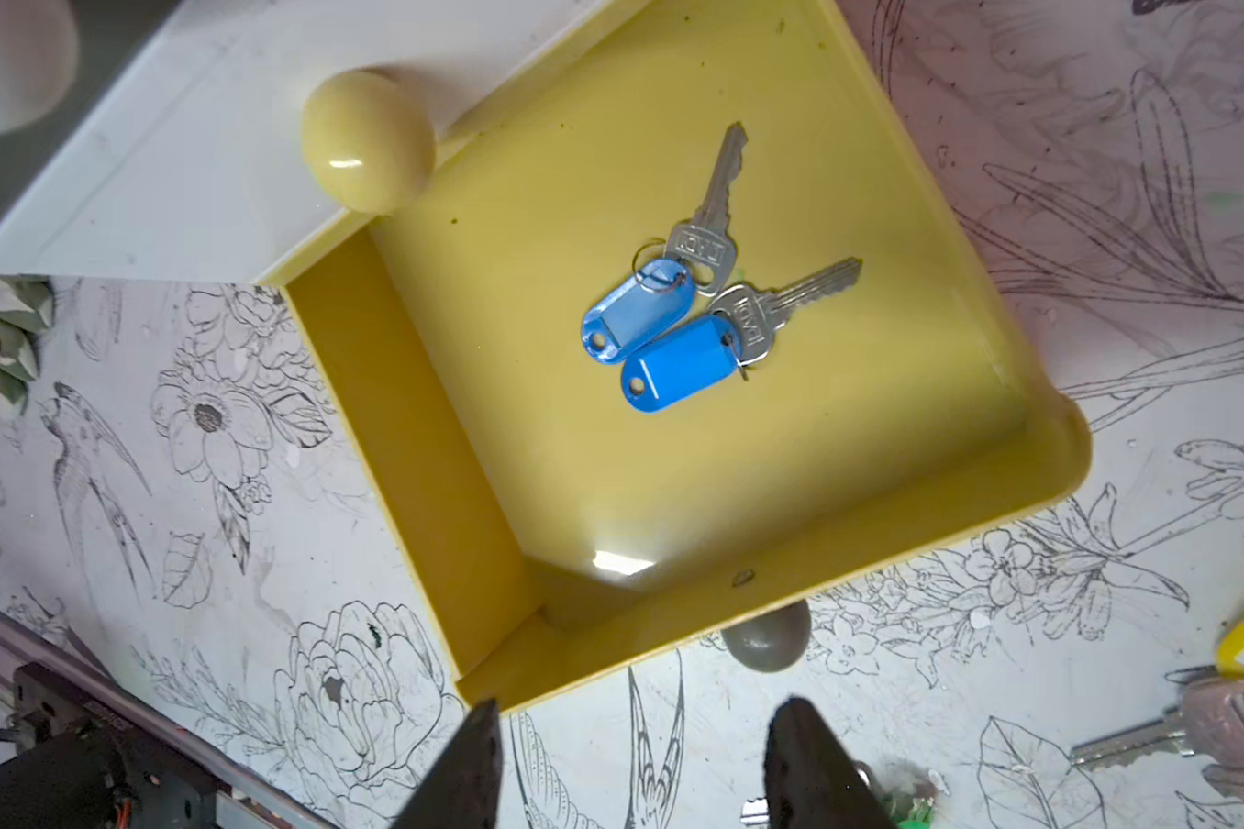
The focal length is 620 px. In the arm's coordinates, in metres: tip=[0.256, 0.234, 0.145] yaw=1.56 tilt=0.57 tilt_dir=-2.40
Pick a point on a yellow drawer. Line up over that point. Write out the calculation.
Yellow drawer: at (727, 502)
Where the gripper would land: (795, 520)
Offset right in the picture: about -0.025 m
Offset up in the picture: about 0.004 m
Picture right, in the arm's axes = (cos(yaw), sin(yaw)) = (cos(1.56), sin(1.56)) = (0.011, 1.000)
Picture up, in the arm's axes = (-sin(yaw), cos(yaw)) = (-1.000, 0.011)
Move = offset right * picture right + offset up * picture up = -0.025 * (0.011, 1.000) + 0.004 * (-1.000, 0.011) = (-0.004, -0.025) m
Goal = tip + move = (0.256, 0.234) + (-0.004, -0.025) = (0.252, 0.209) m
Distance to move = sqrt((-0.004)^2 + (-0.025)^2) = 0.025 m
Lined up already (within 0.02 m)? 0.025 >= 0.02, so no
